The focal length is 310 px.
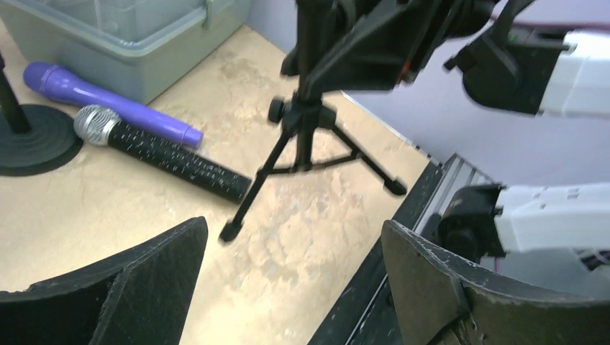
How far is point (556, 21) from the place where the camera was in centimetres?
46.5

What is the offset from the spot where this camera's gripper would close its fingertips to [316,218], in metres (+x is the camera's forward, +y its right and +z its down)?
(0.304, 0.018, 0.040)

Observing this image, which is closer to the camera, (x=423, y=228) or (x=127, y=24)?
(x=127, y=24)

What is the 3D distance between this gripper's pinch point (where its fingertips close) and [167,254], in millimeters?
59

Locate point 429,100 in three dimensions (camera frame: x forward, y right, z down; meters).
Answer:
(0.629, 0.246, -0.150)

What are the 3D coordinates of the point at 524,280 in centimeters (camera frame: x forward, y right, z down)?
(50.7, 35.7, 17.6)

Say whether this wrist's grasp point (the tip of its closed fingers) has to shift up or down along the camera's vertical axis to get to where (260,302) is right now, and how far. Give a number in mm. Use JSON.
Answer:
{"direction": "down", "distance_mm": 123}

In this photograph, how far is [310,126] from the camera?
0.23 m

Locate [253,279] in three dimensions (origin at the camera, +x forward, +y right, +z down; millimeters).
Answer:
(368, -66, 126)

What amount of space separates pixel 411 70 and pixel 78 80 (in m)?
0.43

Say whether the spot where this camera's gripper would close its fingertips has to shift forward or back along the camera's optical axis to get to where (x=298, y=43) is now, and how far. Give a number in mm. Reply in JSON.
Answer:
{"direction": "forward", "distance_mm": 44}

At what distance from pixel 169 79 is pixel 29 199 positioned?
249 millimetres

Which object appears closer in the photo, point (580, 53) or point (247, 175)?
point (580, 53)

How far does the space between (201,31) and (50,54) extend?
21.0 cm

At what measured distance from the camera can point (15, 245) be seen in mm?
312

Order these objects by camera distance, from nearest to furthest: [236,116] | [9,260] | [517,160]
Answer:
[9,260]
[236,116]
[517,160]

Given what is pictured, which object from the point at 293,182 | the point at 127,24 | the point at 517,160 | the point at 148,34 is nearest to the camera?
the point at 127,24

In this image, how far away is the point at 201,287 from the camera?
34.4cm

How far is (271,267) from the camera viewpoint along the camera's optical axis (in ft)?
1.26

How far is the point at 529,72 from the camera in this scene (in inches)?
9.72

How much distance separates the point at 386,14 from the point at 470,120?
0.49 metres

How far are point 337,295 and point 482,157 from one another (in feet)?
1.44

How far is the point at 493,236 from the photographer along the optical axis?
339mm

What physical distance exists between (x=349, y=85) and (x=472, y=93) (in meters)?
0.12

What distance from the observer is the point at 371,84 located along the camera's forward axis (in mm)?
226

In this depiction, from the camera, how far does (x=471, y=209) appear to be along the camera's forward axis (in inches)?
13.76

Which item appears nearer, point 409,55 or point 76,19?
point 409,55
